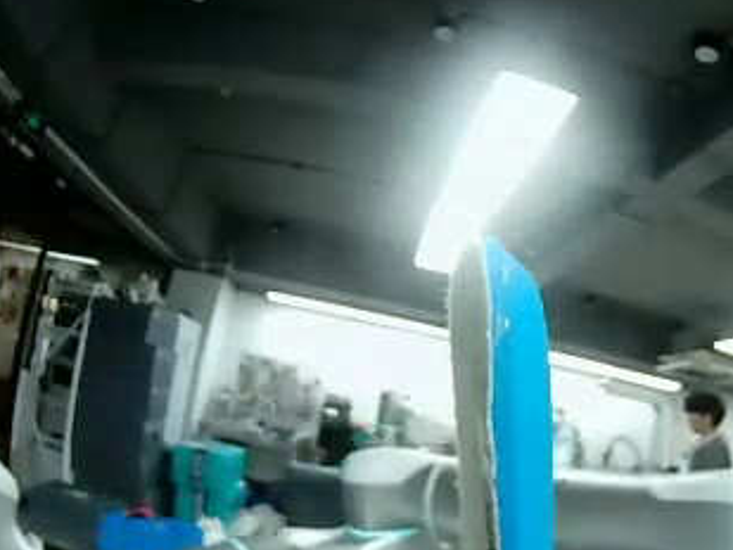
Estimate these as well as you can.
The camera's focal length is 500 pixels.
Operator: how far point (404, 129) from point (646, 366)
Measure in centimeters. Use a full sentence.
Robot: The 3D distance between point (404, 129) and point (646, 366) comes to 357.7 cm.
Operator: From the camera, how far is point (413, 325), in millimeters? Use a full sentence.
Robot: From the viewpoint of this photo, point (413, 325) is 5343 mm away.
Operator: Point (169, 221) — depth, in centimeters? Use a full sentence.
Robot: Point (169, 221) has a depth from the camera of 485.1 cm.
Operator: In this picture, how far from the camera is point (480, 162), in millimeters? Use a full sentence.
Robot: Point (480, 162) lies at roughly 2463 mm from the camera.
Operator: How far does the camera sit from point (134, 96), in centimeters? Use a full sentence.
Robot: From the lens, point (134, 96) is about 354.6 cm away.
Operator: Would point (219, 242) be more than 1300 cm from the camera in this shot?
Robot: no
